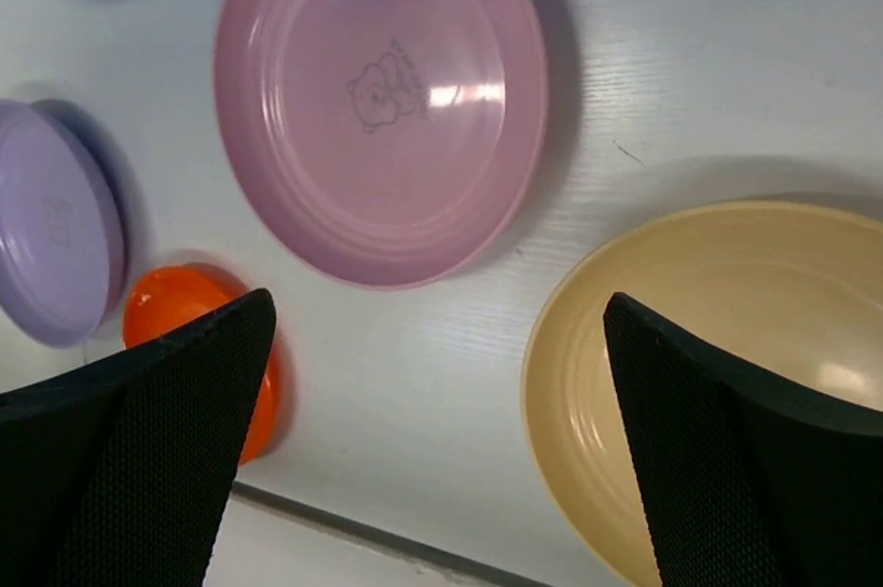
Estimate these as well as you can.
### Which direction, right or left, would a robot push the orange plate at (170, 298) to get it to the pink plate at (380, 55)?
right

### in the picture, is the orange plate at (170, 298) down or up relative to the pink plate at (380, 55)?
down

